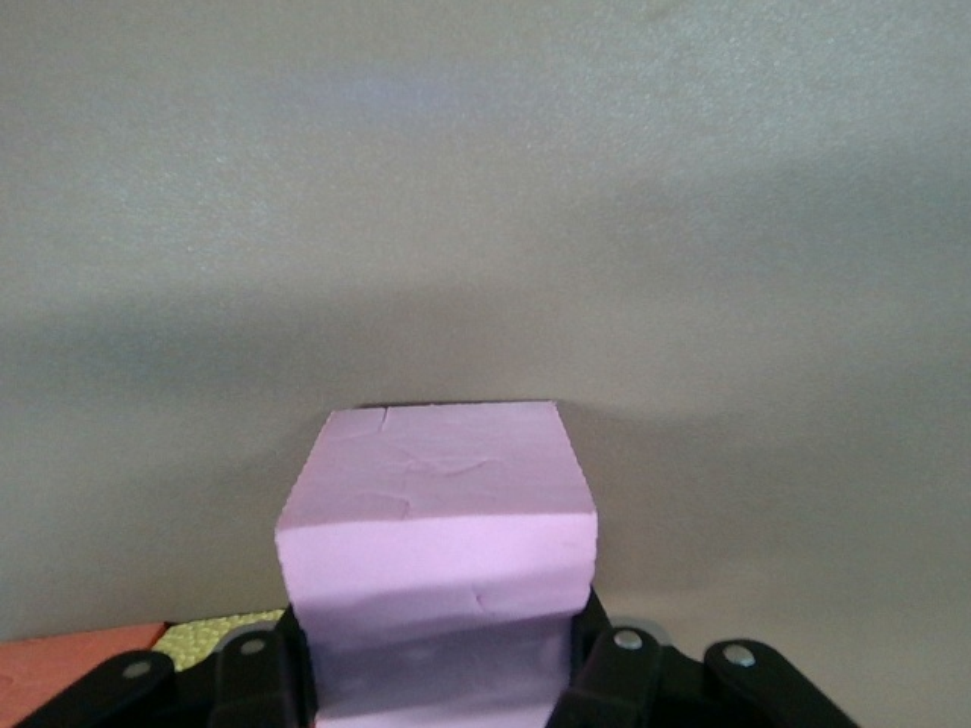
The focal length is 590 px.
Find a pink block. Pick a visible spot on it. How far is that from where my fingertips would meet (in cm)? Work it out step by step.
Where the fingertips would meet: at (450, 580), depth: about 16.4 cm
Pink block: at (436, 527), depth: about 11.8 cm
Ahead = object depth - fingertip depth = 11.8 - 16.4 = -4.6 cm
Right of the fingertips: about 0.0 cm
Down from the fingertips: about -2.7 cm
Total distance = sqrt(ahead^2 + right^2 + down^2) = sqrt((-4.6)^2 + 0.0^2 + (-2.7)^2) = 5.3 cm
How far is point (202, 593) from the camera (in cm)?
19.4
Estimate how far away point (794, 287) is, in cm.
16.3
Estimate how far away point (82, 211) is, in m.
0.161
